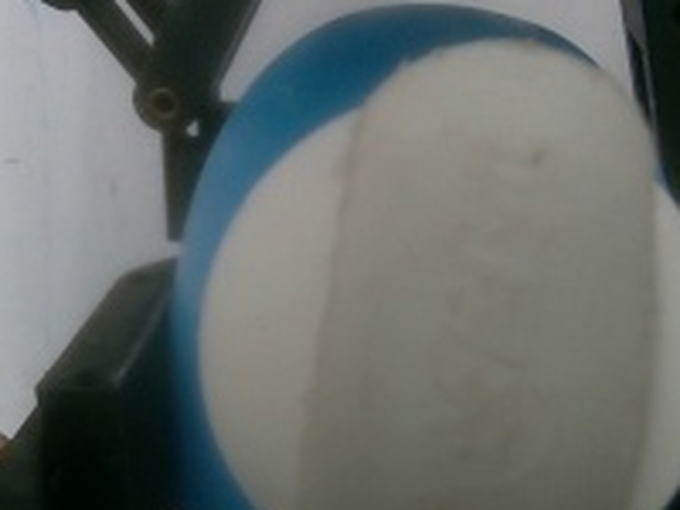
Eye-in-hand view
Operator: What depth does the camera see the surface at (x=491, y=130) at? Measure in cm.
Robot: 6.3 centimetres
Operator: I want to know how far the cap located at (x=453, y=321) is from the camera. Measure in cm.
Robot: 6.4 centimetres
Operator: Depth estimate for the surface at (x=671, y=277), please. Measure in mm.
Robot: 68 millimetres
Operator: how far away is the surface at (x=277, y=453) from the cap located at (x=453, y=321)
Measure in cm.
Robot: 2.0 centimetres
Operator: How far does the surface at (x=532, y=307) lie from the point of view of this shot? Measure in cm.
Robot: 6.4 centimetres
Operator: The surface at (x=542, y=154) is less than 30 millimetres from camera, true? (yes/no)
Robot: No
